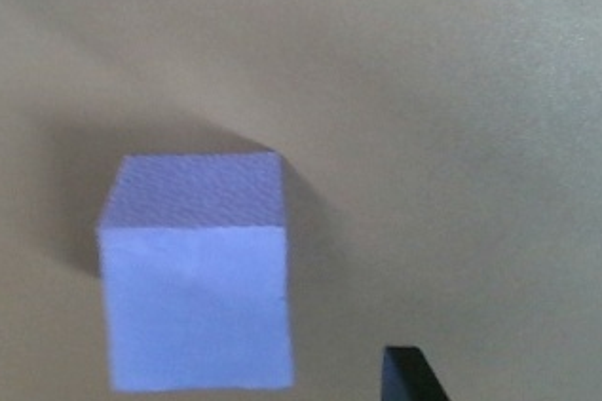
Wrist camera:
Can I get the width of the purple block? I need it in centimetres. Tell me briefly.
Around 5.9 cm across.
